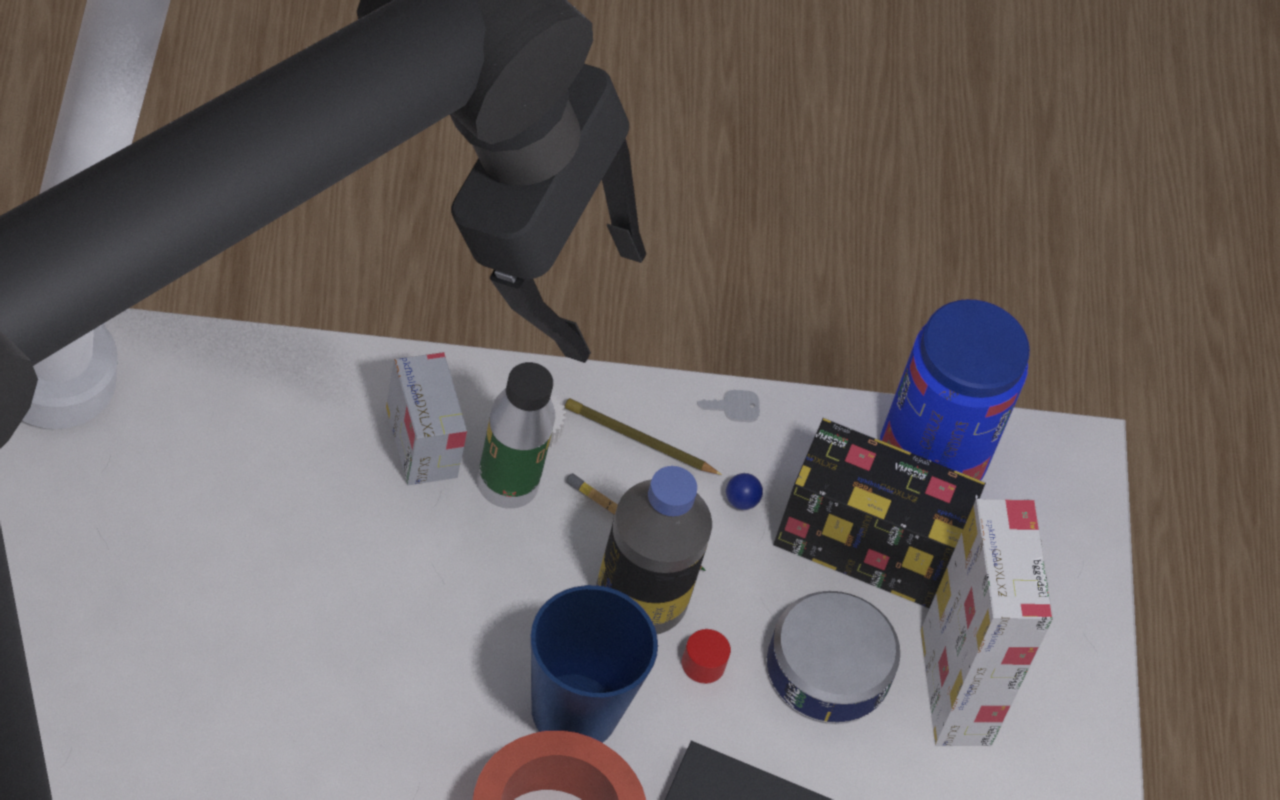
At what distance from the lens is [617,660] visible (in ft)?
7.867

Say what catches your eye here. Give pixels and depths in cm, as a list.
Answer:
- cup (588, 660): 241.3 cm
- key (735, 405): 256.4 cm

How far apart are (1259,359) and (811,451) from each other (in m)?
1.189

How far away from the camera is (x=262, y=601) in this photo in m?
2.425

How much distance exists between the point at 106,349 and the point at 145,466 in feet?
0.271

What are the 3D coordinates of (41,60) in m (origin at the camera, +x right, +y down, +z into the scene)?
(-0.570, -0.323, 3.524)

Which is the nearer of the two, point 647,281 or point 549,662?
point 549,662

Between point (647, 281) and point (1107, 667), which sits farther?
point (647, 281)

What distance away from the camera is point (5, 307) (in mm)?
1593

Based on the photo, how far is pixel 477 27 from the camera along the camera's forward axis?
188.7 centimetres

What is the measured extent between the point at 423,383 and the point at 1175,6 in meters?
1.533

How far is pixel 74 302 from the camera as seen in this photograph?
162.9cm

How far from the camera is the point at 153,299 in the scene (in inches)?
133.55

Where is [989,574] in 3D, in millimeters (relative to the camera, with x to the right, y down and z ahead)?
(219, 109, 2318)

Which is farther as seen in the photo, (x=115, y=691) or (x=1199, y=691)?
(x=1199, y=691)

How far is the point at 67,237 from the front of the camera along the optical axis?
5.362ft

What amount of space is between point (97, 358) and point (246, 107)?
2.439 ft

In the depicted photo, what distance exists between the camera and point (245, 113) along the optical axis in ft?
5.744
